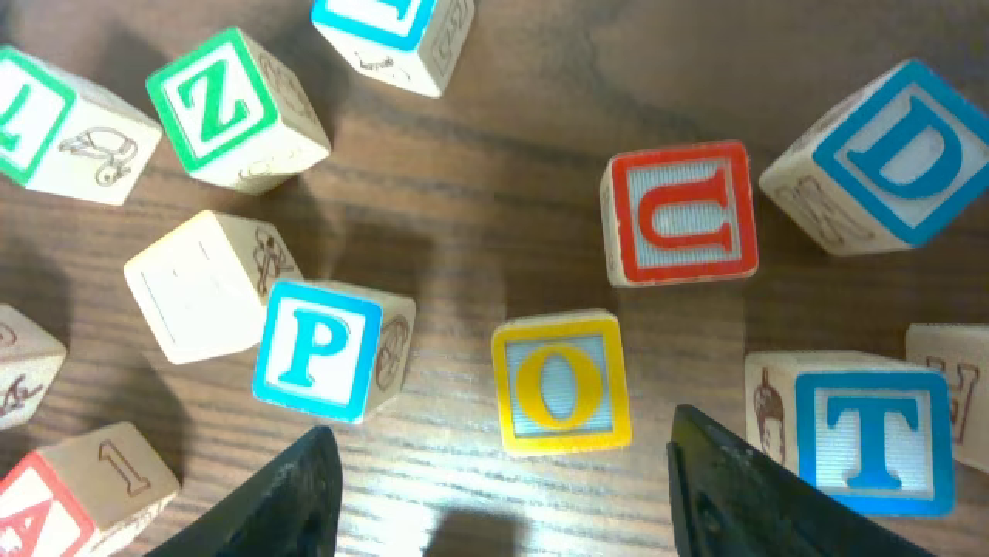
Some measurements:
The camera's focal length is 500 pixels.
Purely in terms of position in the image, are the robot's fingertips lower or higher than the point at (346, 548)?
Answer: Higher
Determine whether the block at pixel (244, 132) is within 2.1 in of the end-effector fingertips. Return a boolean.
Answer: False
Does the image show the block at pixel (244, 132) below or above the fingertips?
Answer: Above
